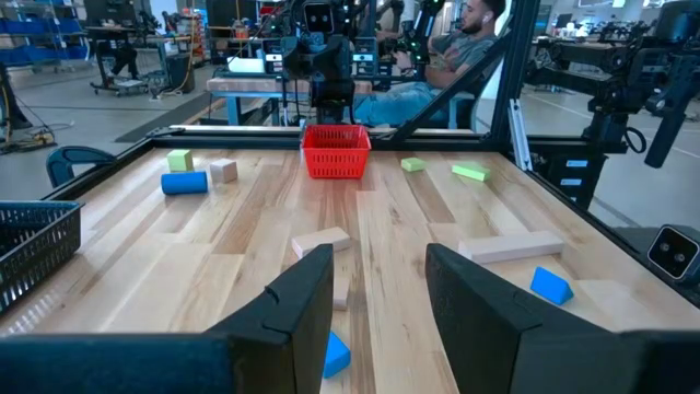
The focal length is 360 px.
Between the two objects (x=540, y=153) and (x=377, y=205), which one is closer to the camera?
(x=377, y=205)

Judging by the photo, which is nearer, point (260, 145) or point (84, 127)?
point (260, 145)

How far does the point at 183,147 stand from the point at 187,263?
17.35 inches

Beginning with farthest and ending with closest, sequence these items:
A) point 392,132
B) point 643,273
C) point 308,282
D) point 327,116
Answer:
point 392,132 > point 327,116 > point 643,273 > point 308,282

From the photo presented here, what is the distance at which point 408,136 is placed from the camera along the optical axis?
30.09 inches

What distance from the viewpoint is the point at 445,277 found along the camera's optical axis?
0.089m

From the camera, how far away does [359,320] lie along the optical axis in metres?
0.316

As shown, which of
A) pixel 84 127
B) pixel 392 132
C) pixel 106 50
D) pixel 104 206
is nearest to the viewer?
pixel 104 206

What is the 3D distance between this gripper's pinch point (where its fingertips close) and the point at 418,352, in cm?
20.9

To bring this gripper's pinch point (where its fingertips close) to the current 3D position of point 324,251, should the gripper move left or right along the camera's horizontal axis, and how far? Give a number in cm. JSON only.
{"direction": "left", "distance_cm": 1.8}

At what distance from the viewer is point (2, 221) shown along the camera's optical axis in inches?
15.26

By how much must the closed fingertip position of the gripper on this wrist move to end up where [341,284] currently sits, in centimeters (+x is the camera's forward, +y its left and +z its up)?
(24.1, 2.1, -6.4)

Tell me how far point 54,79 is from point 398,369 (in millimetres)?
7202

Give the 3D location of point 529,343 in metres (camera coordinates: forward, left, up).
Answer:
(0.056, -0.028, -0.023)

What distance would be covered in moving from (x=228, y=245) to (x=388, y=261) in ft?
0.624

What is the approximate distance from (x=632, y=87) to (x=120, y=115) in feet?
14.377

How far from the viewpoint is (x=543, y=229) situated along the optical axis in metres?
0.472

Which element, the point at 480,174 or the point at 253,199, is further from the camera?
the point at 480,174

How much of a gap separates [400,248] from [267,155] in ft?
1.301

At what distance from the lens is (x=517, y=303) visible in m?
0.068

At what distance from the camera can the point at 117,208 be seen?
494 mm

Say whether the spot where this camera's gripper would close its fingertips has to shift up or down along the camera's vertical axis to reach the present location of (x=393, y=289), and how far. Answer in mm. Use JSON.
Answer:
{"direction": "down", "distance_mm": 70}

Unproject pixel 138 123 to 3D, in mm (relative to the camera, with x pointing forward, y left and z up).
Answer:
(3544, 2162, 778)

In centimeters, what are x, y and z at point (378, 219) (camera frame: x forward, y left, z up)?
(48.4, -3.6, -2.6)

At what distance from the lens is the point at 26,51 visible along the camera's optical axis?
163.13 inches

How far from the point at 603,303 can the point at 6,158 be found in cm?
399.2

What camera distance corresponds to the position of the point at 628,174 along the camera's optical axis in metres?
3.001
